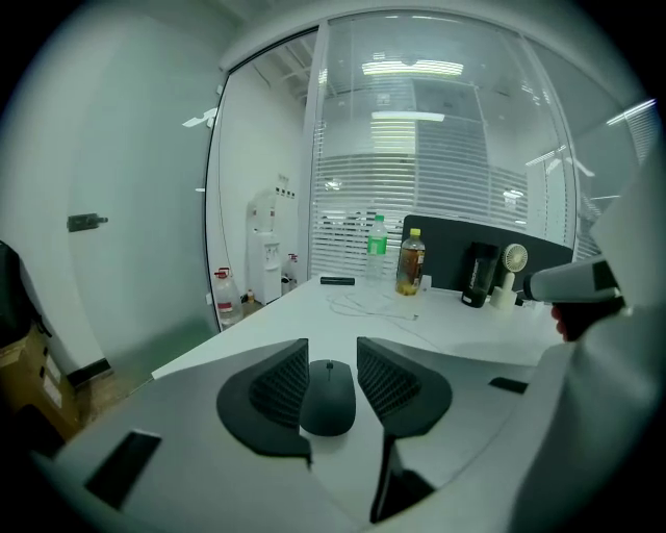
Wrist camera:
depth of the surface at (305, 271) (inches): 27
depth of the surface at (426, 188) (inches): 20
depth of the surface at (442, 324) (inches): 12
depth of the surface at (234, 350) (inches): 8
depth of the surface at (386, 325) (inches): 12
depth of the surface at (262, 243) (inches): 64
